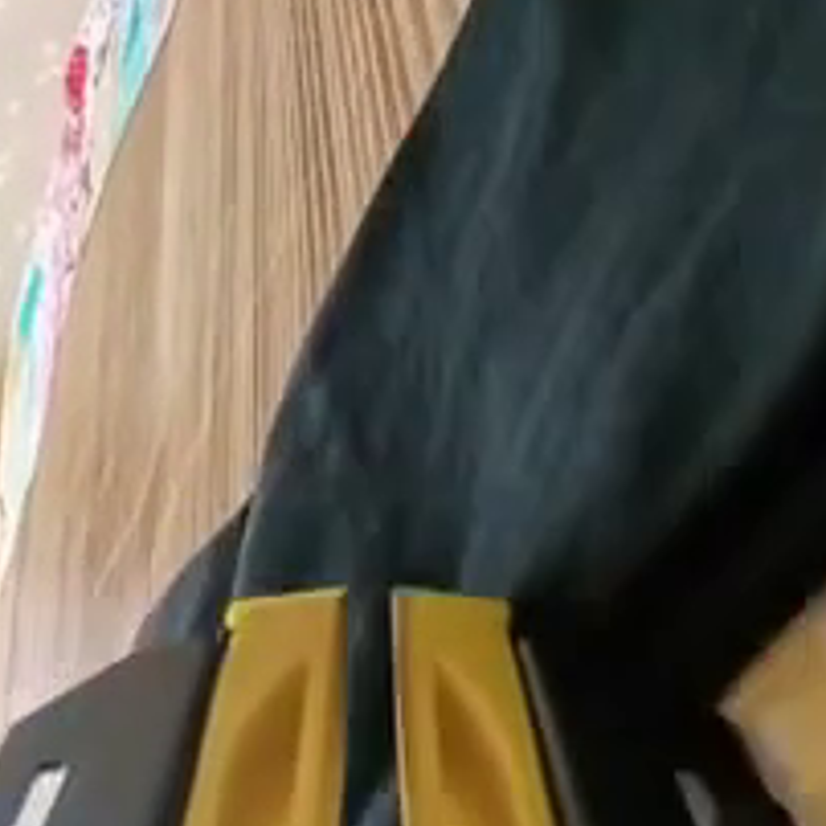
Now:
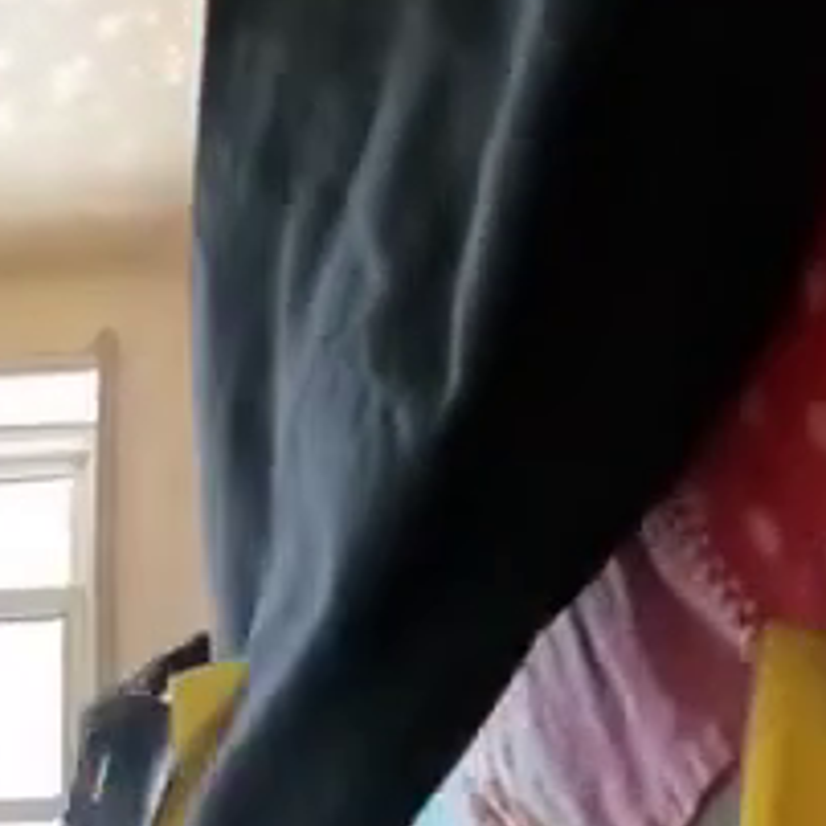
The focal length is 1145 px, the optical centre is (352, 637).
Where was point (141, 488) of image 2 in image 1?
out of view
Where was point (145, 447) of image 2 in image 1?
out of view
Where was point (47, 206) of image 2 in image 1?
out of view
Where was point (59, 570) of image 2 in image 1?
out of view
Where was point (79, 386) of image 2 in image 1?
out of view
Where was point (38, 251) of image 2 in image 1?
out of view
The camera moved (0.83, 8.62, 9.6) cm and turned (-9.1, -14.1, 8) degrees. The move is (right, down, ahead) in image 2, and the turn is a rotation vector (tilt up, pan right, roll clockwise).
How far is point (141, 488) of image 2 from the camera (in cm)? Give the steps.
Same point in image 1: out of view, so can't triangulate
Depth ≈ 199.1 cm
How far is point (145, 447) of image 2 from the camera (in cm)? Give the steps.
Same point in image 1: out of view, so can't triangulate
Depth ≈ 201.3 cm
